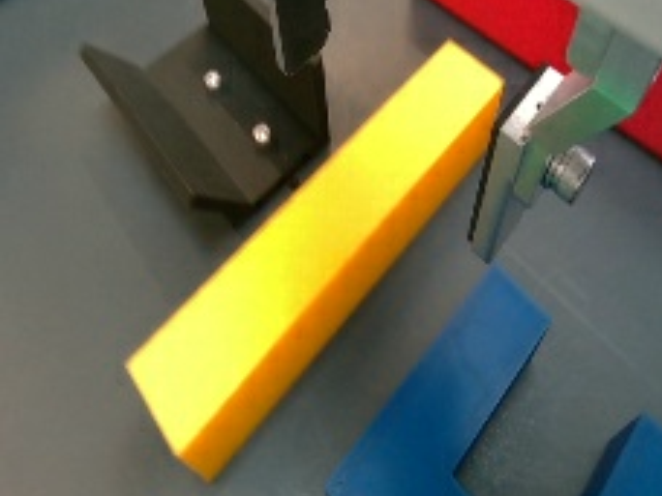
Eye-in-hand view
The true width of the yellow bar seen at (213, 372) is 5.3 cm.
